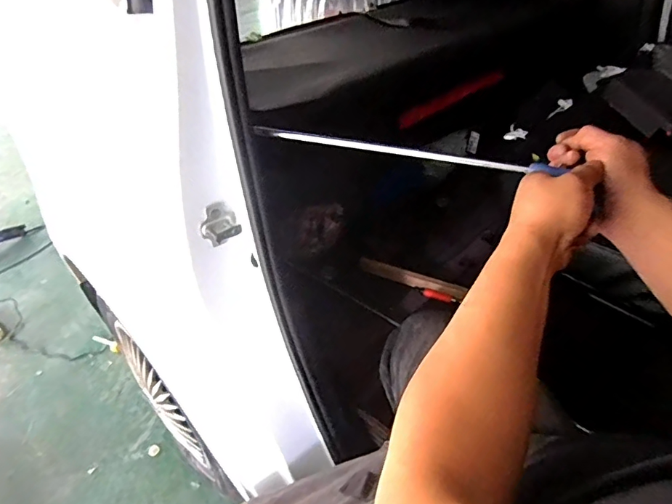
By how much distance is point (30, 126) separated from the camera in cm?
113.8

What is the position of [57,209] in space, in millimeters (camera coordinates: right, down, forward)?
(-641, -98, 1061)

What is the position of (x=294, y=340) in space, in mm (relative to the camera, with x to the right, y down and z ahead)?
(-65, 139, 725)

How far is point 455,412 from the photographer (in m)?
0.313

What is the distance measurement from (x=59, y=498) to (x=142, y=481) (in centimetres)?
24.0

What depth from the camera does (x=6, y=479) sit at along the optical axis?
1390 millimetres

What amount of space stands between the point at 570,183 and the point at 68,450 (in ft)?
5.296

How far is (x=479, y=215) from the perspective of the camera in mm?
1101

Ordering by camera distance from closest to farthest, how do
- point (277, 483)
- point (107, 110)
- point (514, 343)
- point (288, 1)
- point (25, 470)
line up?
point (514, 343) → point (277, 483) → point (107, 110) → point (25, 470) → point (288, 1)

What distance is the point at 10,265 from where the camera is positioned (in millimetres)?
2090

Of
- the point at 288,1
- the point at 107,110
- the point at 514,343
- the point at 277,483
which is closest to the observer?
the point at 514,343

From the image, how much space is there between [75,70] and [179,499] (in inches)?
46.32

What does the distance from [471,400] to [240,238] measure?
0.450 m

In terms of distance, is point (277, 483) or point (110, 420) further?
point (110, 420)

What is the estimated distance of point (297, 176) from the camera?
1133 mm

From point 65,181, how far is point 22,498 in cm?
96.9

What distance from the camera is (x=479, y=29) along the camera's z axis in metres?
1.684

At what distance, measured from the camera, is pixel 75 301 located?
70.43 inches

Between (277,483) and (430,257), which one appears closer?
(277,483)

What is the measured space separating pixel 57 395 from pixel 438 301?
1362 millimetres

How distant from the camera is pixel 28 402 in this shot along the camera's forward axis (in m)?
1.551

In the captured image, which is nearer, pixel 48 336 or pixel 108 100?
pixel 108 100

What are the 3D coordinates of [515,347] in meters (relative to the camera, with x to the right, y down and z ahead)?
(0.138, 0.073, 0.354)
